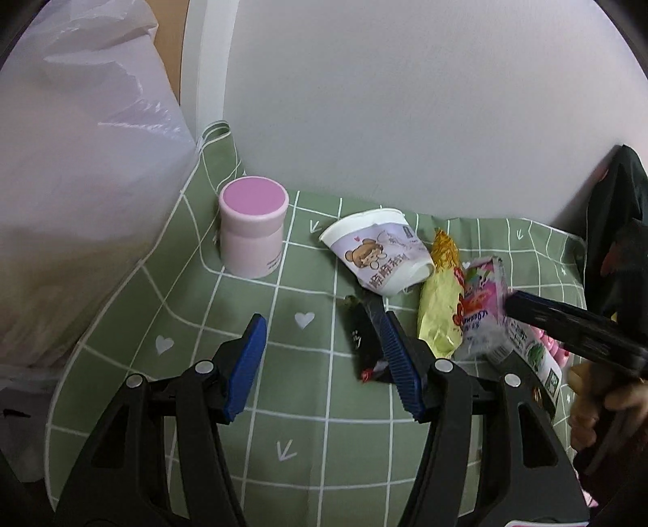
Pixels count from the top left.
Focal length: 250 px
Question: How far does pixel [441, 237] lie from the point of view of this shot? No need to be exact.
Answer: 248 mm

Question: Estimate the distance from the camera to pixel [198, 325]. No need to be exact.
Answer: 156 mm

Question: distance from pixel [421, 284] to pixel [502, 304]? No need to be exact.
Answer: 84 mm

Question: Distance between pixel [267, 448] and pixel [441, 237] please
No need to be exact.
Answer: 252 mm

